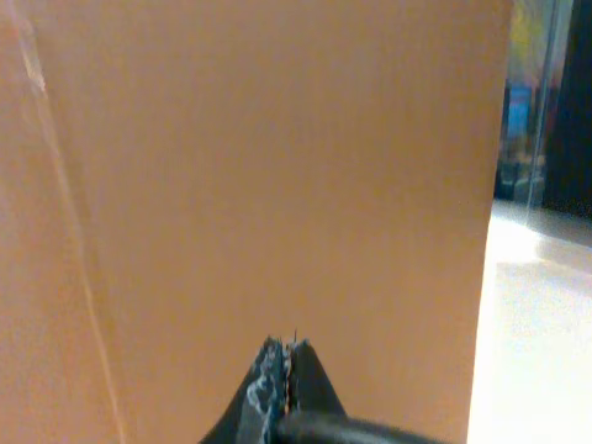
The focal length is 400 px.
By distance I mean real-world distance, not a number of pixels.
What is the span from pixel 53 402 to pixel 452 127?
40.7 centimetres

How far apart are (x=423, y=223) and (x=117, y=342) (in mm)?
304

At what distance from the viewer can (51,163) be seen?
0.231 metres

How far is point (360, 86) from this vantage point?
12.83 inches

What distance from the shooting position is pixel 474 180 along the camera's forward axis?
1.444 ft

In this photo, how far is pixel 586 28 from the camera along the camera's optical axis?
1.358 feet

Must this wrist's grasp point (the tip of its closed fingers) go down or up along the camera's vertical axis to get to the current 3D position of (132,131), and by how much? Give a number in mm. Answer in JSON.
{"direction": "up", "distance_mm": 90}

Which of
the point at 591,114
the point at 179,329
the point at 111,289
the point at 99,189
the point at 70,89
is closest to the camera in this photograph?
the point at 70,89

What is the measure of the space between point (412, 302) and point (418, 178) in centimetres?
14.1

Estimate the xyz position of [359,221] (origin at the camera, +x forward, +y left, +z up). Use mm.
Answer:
(370, -58, 1)

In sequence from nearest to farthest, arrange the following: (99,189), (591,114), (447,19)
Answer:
1. (99,189)
2. (447,19)
3. (591,114)

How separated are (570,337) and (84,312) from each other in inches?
18.38

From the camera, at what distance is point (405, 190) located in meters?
0.389

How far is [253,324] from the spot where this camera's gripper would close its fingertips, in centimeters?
25.2

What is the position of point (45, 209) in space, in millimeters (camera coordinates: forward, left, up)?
(236, 149, 8)

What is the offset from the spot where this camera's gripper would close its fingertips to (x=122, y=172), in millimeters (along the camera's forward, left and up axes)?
(157, 108, 65)

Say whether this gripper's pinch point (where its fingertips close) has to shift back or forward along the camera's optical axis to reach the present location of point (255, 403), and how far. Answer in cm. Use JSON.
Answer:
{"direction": "back", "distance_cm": 3.1}

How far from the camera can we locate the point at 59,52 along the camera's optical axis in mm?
217

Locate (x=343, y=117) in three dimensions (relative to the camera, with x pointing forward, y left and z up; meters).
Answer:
(0.325, -0.038, 0.085)

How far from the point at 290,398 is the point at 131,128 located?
0.733ft

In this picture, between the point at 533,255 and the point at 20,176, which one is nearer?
the point at 20,176

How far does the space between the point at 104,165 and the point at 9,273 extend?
8.4 centimetres

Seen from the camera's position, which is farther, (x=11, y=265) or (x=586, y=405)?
(x=586, y=405)

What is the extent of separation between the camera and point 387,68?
0.335 metres

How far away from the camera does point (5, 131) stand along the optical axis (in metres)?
0.215

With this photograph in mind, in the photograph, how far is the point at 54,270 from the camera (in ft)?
0.816

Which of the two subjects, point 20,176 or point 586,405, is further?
point 586,405
